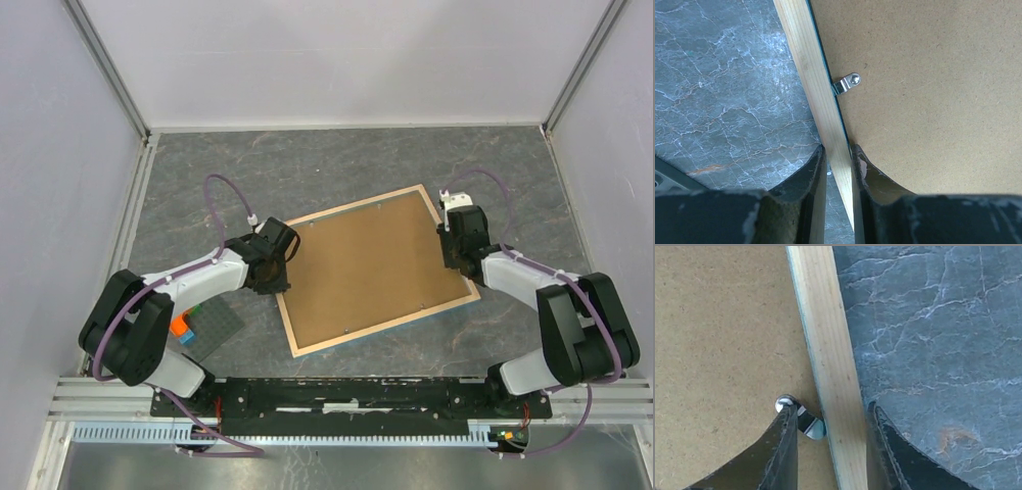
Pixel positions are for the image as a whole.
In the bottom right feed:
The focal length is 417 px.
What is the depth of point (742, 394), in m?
0.158
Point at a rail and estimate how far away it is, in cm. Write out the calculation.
Pixel: (813, 262)
Edges: (812, 368), (854, 359)
Span in pixels = √((854 - 812)² + (368 - 359)²) = 43 px
Real span ≈ 1.6 cm
Distance = focal length × real span / span in pixels = 417 × 1.6 / 43 = 15.5 cm
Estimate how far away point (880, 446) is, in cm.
10.3
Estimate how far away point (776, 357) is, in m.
0.157
